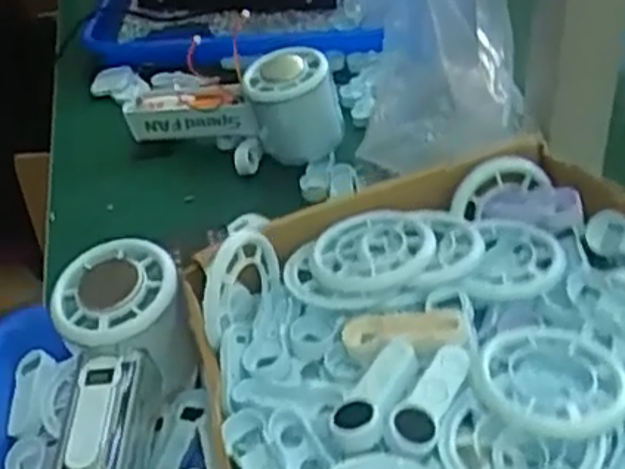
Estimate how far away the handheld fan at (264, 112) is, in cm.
59.5
